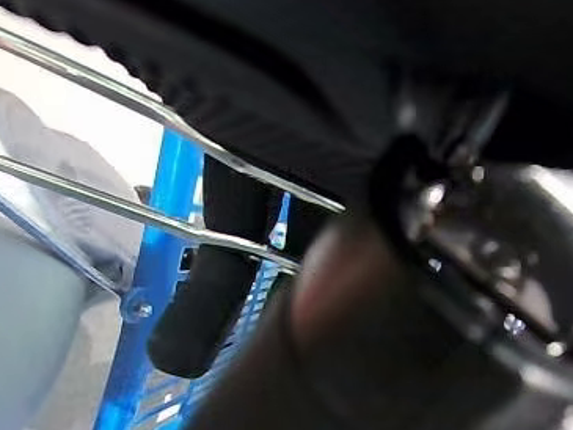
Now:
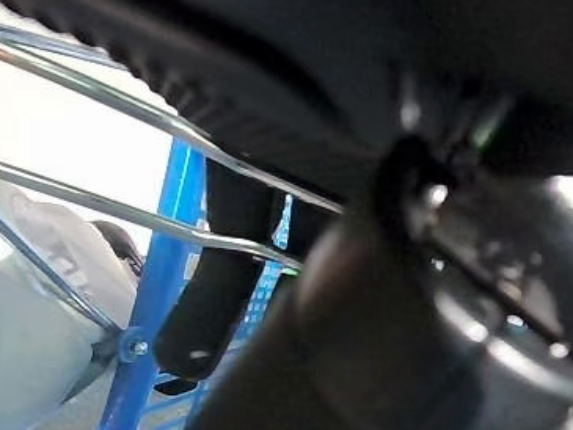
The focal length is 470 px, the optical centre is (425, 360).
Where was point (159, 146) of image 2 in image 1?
hidden
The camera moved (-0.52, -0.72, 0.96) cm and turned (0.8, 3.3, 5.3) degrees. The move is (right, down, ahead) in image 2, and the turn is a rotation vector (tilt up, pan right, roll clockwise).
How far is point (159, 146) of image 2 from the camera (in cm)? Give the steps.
Same point in image 1: hidden, so can't triangulate
Estimated depth ≈ 47.6 cm
